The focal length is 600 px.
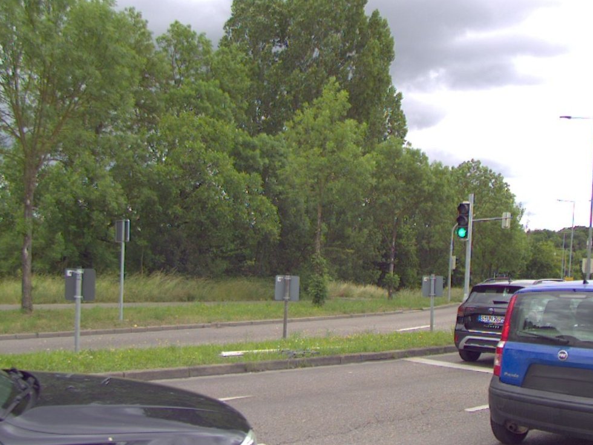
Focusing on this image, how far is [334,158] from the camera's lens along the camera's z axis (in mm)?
24542

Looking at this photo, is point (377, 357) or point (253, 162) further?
point (253, 162)

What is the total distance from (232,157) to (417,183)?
1070 cm

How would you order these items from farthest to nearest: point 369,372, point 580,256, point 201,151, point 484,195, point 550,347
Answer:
point 484,195 > point 580,256 > point 201,151 > point 369,372 > point 550,347

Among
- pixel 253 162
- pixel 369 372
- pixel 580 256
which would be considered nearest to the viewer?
pixel 369 372

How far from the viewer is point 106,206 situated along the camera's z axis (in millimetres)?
28426

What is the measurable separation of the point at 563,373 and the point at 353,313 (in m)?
19.0

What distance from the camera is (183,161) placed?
32336 mm

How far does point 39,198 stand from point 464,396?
25.9m

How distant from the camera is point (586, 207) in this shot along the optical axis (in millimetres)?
37222

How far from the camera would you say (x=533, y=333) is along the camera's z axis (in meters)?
4.93

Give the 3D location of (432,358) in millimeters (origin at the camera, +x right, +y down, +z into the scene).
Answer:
(2544, 2449, 10985)

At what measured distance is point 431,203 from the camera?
115 feet

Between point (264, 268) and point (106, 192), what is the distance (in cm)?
1239

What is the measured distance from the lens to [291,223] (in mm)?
36824

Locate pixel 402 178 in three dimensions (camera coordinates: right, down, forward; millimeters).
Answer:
(6519, -2547, 37061)

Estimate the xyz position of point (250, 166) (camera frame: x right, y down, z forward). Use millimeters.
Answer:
(-2679, -3078, 34977)

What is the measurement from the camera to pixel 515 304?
5.18m

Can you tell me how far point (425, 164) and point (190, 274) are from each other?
51.8 ft

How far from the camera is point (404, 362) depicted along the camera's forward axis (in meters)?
10.5

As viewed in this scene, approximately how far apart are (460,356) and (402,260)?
222ft

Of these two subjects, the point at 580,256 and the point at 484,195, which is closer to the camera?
the point at 580,256

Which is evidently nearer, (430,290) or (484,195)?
(430,290)
